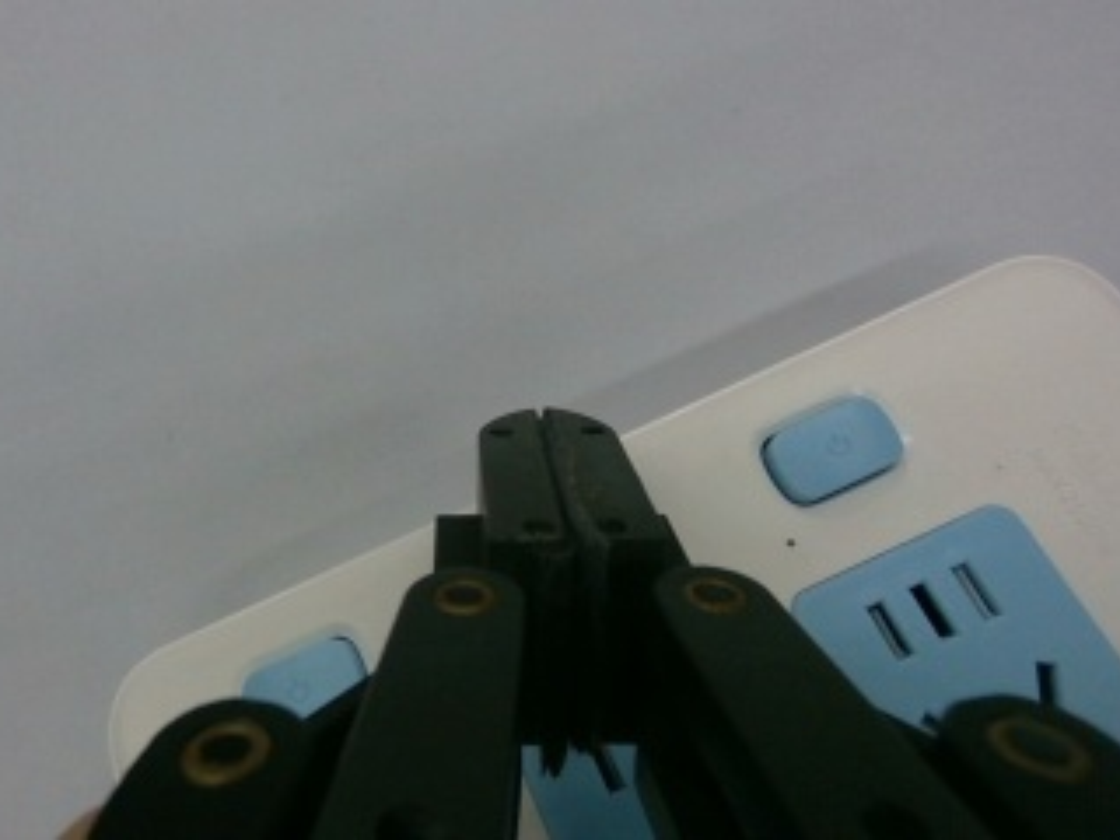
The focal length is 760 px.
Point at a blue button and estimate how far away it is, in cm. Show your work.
Position in the image: (834, 449)
Endpoints: (770, 478), (886, 420)
Size in pixels = sqrt((886 - 770)**2 + (478 - 420)**2) = 130 px
Physical size ~ 1.9 cm
Depth = focal length * physical size / size in pixels = 760 * 1.9 / 130 = 11.1 cm
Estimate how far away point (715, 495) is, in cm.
11.1
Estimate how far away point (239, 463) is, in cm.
15.7
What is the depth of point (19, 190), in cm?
19.2
